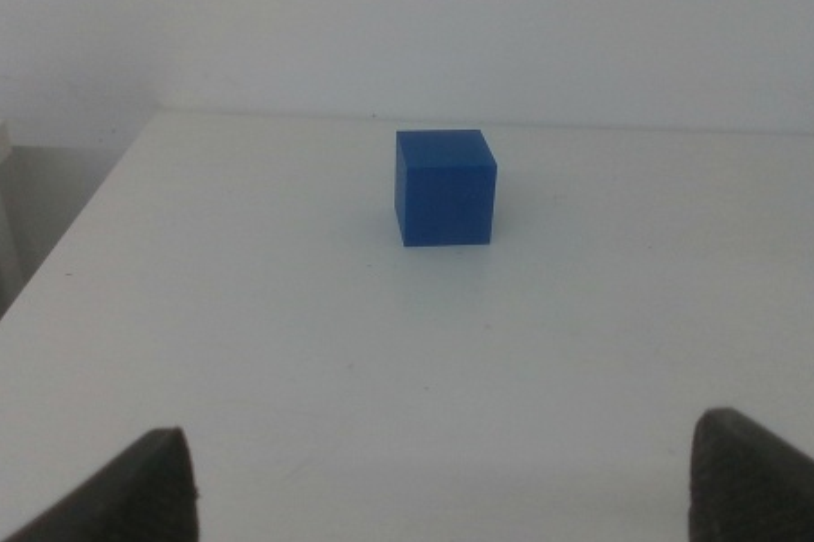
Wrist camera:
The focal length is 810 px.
The straight-line distance between the gripper tips and the blue cube is 33.7 cm.
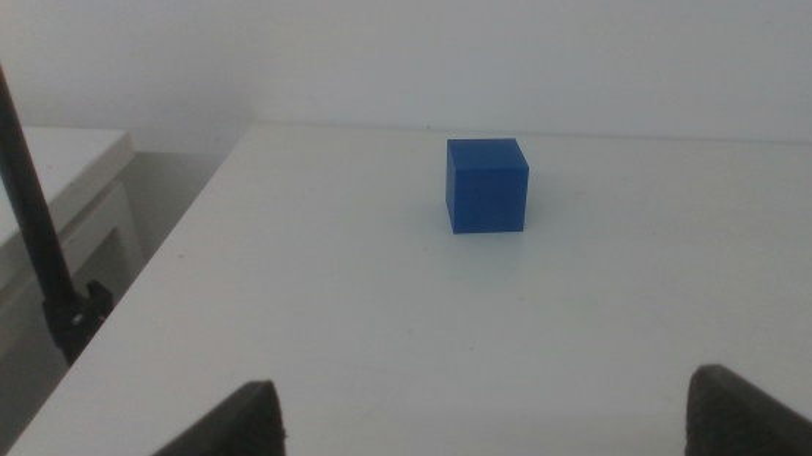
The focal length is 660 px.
The straight-line distance between the gripper tips and the dark stand pole is 44.8 cm.
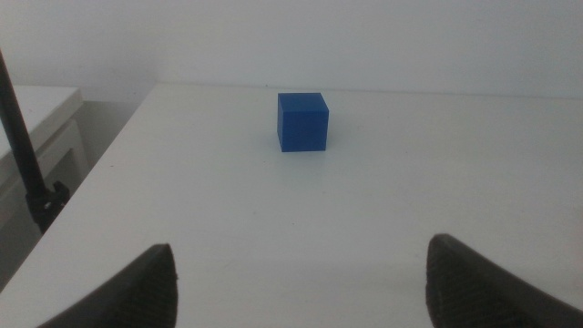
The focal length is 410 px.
The straight-line distance between the gripper tips and the blue cube is 34.0 cm.
